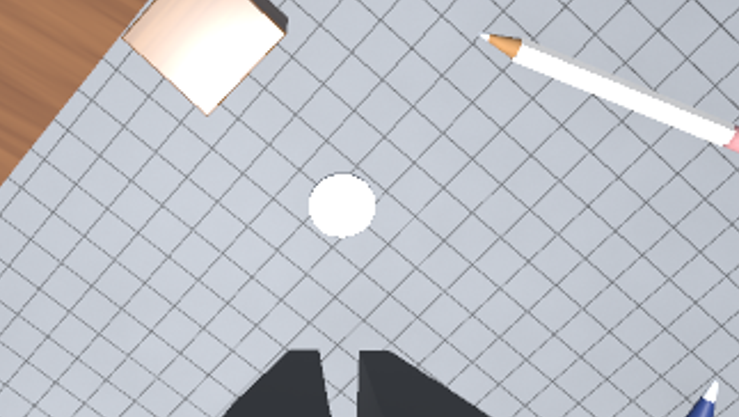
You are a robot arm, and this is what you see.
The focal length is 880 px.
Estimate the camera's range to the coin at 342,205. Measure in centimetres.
27.7

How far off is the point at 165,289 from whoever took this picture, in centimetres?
28.4

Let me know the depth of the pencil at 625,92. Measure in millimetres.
267

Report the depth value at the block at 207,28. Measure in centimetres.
22.6

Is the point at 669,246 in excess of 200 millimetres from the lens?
Yep.

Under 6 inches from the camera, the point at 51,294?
Nope.

